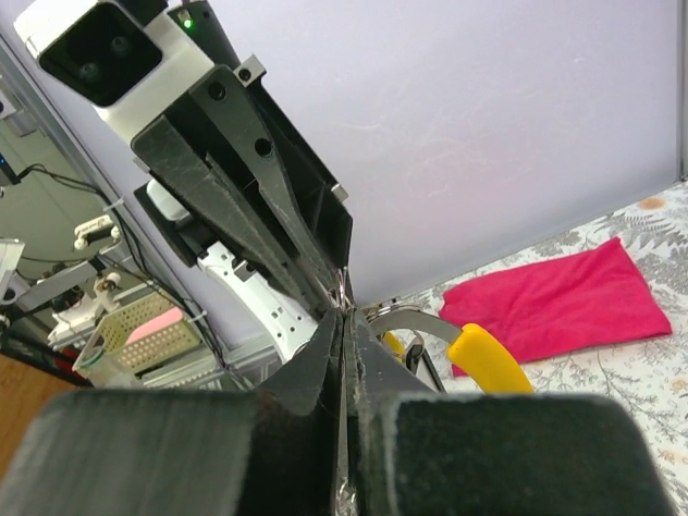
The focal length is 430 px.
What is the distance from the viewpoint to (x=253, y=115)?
0.191m

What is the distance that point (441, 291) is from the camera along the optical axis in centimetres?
79.8

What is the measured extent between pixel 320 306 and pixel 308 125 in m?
0.599

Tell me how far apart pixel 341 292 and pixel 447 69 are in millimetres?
653

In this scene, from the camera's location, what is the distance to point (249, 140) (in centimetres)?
19.0

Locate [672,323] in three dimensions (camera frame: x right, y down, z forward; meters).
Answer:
(0.432, 0.087, 0.550)

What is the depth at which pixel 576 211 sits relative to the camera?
0.861 metres

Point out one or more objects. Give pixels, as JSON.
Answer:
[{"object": "yellow key", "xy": [491, 363]}]

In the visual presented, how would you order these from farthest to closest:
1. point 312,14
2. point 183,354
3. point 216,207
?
point 183,354, point 312,14, point 216,207

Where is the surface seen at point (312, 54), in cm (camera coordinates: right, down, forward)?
(-4.9, -32.3, 67.8)

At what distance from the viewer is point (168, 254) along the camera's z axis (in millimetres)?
789

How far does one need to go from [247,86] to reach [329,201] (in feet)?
0.224

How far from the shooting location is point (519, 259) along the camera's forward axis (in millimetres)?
784

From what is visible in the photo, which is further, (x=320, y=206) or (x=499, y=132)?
(x=499, y=132)

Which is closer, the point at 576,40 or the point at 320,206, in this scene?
the point at 320,206

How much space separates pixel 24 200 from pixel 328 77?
2.115 meters

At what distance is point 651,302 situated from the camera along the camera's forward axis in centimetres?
57.1

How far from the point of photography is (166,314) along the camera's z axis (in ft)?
3.484
